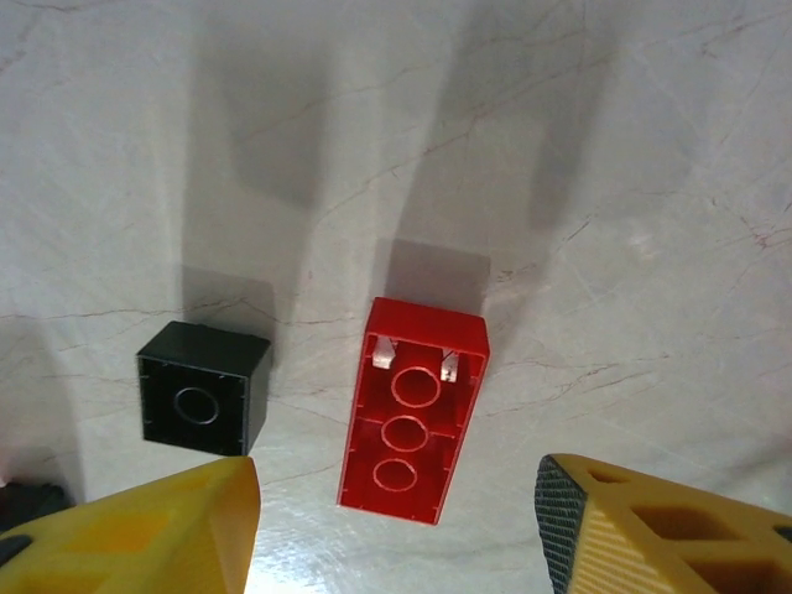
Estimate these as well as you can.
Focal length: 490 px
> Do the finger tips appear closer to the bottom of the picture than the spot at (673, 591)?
No.
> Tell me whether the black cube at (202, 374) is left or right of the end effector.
Left.
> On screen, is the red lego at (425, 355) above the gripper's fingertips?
Yes.
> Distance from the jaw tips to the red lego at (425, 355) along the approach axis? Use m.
~0.039 m.
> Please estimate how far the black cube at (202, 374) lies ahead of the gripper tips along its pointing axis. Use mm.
~42 mm.
